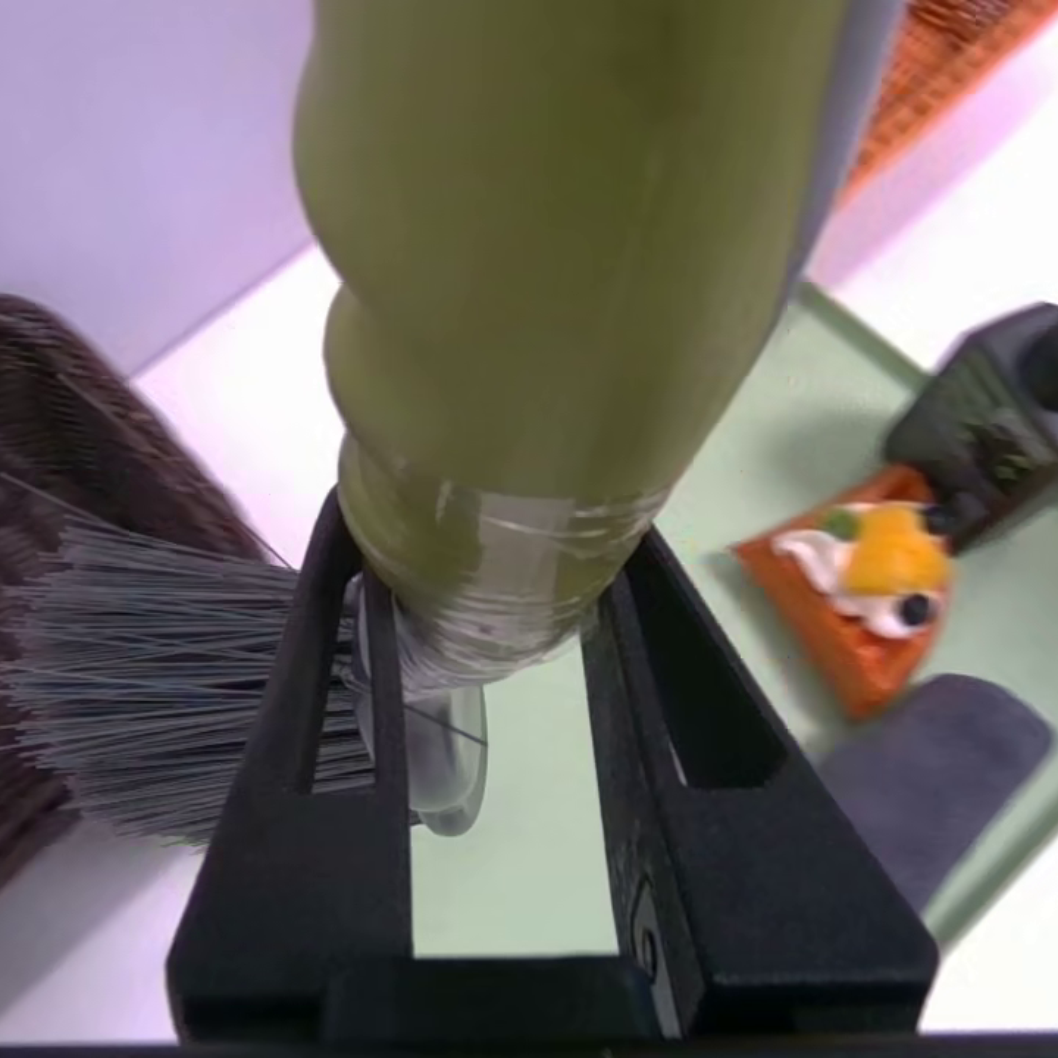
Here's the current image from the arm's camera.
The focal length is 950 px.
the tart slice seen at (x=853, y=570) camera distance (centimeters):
36.3
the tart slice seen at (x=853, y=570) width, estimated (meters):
0.064
